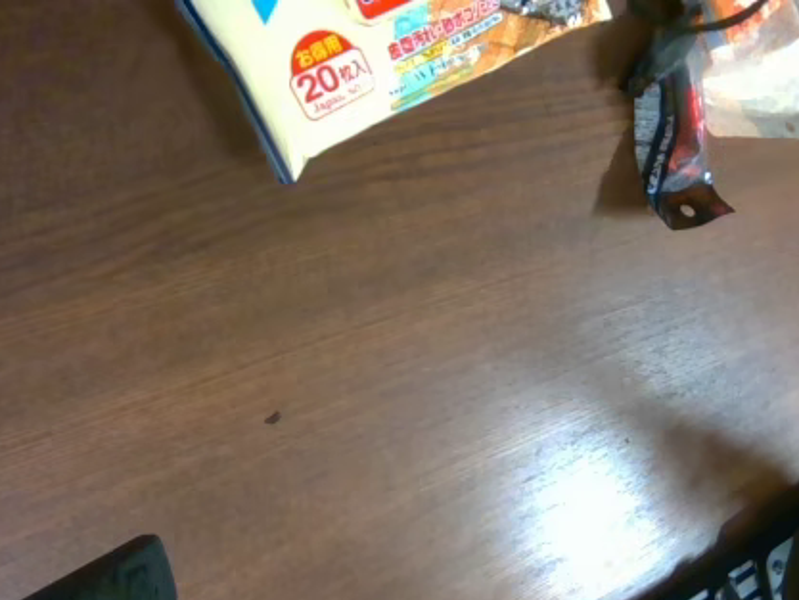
Question: How much further along its pointing direction must the tool tip go to reach the level of the packet at column 334, row 64?
Answer: 0.25m

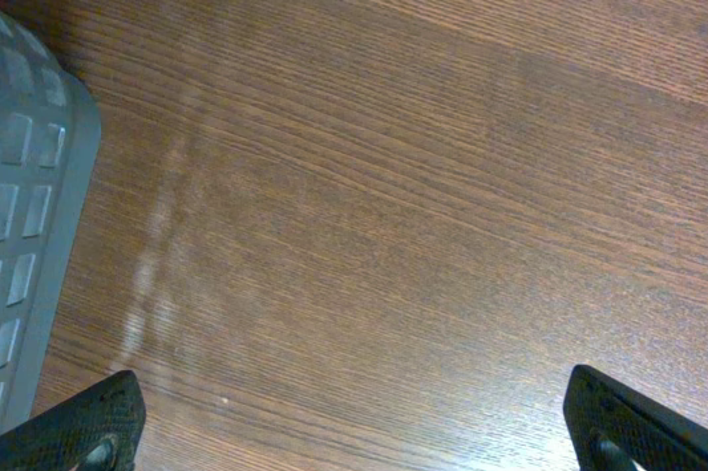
Question: How much further along its pointing direction must the tool tip go to reach the level of the grey perforated plastic basket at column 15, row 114?
Answer: 0.12m

